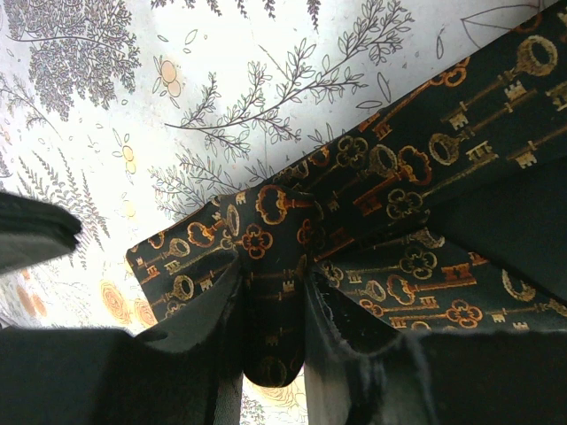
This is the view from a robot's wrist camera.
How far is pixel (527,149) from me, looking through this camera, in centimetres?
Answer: approx. 9.5 centimetres
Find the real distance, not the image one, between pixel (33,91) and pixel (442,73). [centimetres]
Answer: approx. 26.4 centimetres
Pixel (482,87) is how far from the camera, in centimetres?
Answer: approx. 9.5 centimetres
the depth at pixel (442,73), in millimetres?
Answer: approx. 100 millimetres
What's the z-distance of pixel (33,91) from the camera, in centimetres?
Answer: approx. 25.4 centimetres
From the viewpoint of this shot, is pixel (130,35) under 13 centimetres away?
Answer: no
